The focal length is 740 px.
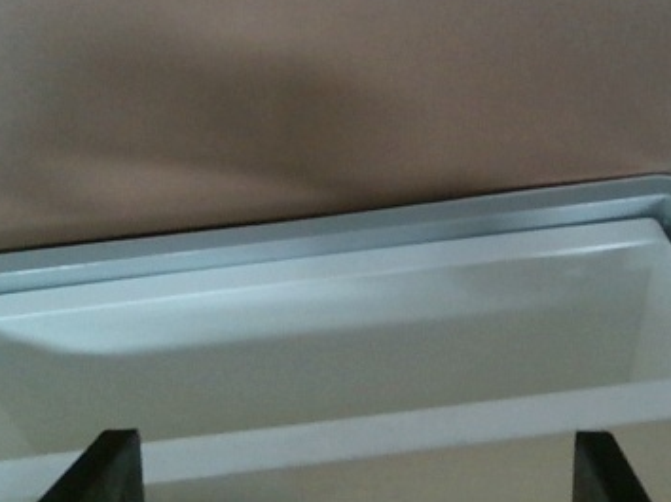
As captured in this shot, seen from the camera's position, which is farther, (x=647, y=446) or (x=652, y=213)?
(x=652, y=213)

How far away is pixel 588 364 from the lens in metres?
0.288

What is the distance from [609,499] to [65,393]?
222mm

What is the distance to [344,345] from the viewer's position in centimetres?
27.6

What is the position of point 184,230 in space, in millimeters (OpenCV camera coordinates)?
(-53, -8, 270)

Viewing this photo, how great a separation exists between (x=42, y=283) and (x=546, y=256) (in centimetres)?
17.3

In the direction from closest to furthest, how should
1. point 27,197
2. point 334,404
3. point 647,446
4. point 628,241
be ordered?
point 647,446 < point 628,241 < point 27,197 < point 334,404

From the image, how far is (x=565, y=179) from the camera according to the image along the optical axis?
25.3cm

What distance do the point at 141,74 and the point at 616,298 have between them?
0.179 metres

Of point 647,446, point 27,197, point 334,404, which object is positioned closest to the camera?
point 647,446

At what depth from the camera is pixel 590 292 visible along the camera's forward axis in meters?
0.257

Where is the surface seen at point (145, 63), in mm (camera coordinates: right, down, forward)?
(-57, -57, 223)

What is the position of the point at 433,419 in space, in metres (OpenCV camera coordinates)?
(0.027, 0.045, 0.201)

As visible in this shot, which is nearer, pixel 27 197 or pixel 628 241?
pixel 628 241

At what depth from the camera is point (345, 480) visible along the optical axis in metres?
0.209

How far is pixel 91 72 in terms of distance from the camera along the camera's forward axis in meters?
0.226

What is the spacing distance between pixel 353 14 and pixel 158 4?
5.6 cm

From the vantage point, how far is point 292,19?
0.699 ft

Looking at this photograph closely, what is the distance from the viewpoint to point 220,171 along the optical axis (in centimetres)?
25.2

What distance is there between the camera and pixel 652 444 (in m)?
0.199

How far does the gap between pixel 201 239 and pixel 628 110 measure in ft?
0.498

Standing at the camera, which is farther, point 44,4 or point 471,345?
point 471,345

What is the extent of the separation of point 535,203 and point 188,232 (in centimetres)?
12.4
